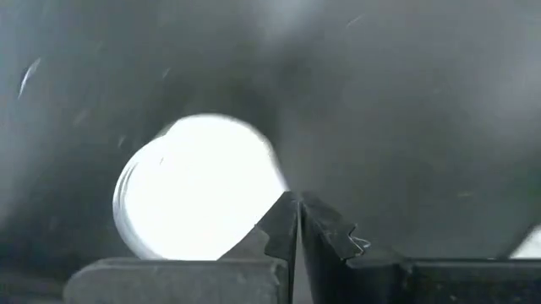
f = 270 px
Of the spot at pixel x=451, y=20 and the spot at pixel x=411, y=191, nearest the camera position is the spot at pixel x=451, y=20.
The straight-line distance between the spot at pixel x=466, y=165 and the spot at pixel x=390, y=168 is 56 mm.
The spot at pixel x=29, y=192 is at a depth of 162 mm.
